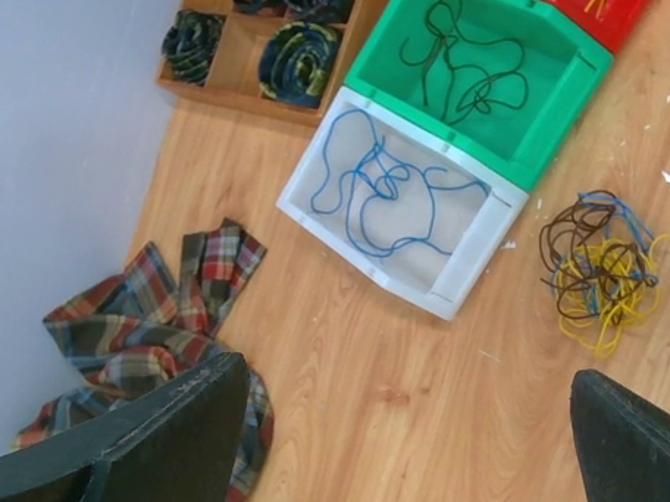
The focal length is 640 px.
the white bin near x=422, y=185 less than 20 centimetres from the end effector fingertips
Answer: Nope.
